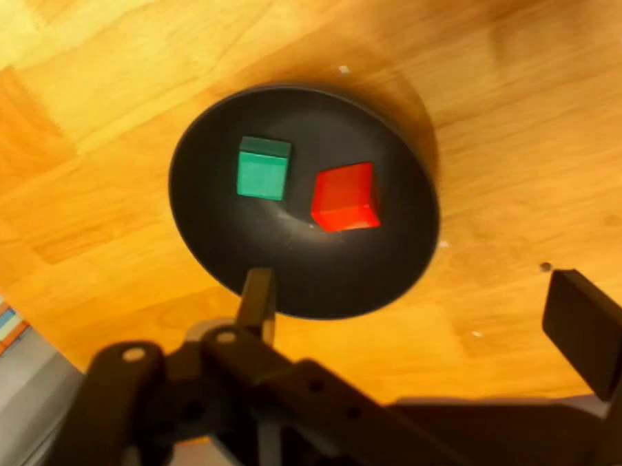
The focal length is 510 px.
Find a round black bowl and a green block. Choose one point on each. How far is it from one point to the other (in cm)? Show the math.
Round black bowl: pixel (326, 275), depth ≈ 38.1 cm
Green block: pixel (264, 173), depth ≈ 34.8 cm
Gap in the image plane ≈ 8.5 cm
Depth gap = 38.1 − 34.8 = 3.3 cm
Total distance = √(gap in the image plane² + depth gap²) = √(8.5² + 3.3²) = 9.1 cm
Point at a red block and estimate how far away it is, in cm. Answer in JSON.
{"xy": [344, 196], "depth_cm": 33.4}
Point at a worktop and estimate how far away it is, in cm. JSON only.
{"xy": [499, 207], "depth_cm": 34.9}
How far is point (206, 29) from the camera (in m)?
0.32
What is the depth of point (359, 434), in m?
0.08
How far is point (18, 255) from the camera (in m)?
0.49
